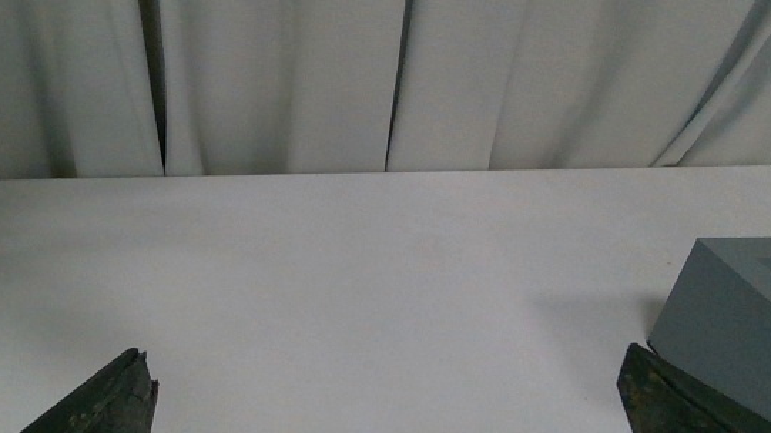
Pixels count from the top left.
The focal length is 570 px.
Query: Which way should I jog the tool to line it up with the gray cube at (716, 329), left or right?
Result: Looks like right.
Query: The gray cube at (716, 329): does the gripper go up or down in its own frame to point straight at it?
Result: Go down.
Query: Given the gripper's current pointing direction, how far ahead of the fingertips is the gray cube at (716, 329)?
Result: 17.0 cm ahead.
